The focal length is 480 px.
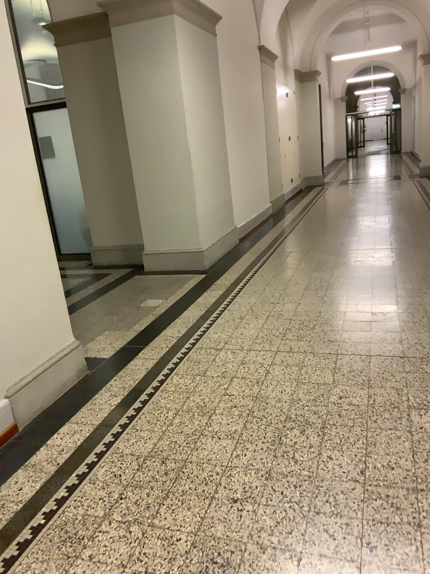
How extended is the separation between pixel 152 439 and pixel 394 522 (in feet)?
3.88

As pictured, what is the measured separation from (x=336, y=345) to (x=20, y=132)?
94.2 inches

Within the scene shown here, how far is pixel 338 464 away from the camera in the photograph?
82.4 inches

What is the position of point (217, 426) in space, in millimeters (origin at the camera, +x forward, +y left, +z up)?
(2477, -17, -755)

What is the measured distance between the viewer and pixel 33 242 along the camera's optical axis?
2.82m

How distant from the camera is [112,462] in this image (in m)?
2.27

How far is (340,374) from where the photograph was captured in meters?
2.86

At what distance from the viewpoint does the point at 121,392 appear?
293cm

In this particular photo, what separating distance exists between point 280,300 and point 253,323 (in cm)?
54

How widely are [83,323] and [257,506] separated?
8.75 feet

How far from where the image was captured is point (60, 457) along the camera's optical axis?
235cm

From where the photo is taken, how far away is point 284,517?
1.84 metres

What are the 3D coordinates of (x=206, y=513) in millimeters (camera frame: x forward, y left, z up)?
(1904, 32, -930)

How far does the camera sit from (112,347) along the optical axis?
11.9ft

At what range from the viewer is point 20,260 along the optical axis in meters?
2.74

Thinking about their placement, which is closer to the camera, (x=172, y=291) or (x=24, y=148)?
(x=24, y=148)

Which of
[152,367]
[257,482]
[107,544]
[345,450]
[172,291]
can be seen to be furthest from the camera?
[172,291]

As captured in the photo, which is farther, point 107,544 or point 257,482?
point 257,482

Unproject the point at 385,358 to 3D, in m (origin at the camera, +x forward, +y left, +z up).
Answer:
(3.00, -1.08, -0.49)

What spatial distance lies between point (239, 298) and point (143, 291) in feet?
3.70

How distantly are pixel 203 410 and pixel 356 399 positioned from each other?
2.73 ft

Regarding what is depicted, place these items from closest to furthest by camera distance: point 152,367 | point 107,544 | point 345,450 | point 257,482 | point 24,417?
1. point 107,544
2. point 257,482
3. point 345,450
4. point 24,417
5. point 152,367
